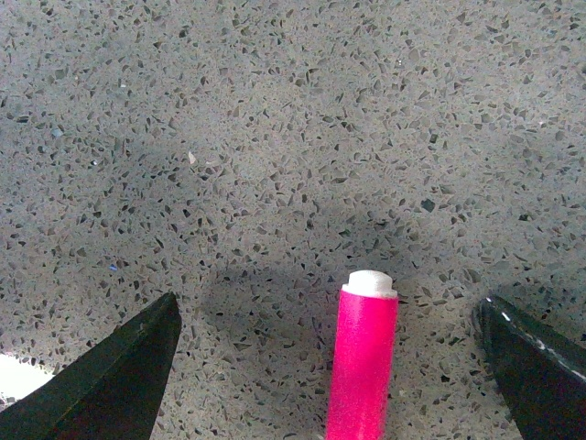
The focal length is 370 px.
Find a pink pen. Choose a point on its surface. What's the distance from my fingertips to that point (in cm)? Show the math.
Where the fingertips would meet: at (321, 306), depth ≈ 10.0 cm
Pink pen: at (369, 300), depth ≈ 9.4 cm
Ahead = object depth - fingertip depth = 9.4 - 10.0 = -0.6 cm
Right of the fingertips ≈ 1.2 cm
Down from the fingertips ≈ -0.3 cm
Straight-line distance = √(ahead² + right² + down²) = √((-0.6)² + 1.2² + (-0.3)²) = 1.4 cm
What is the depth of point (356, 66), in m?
0.114
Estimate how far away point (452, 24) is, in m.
0.112
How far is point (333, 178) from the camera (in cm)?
11.2
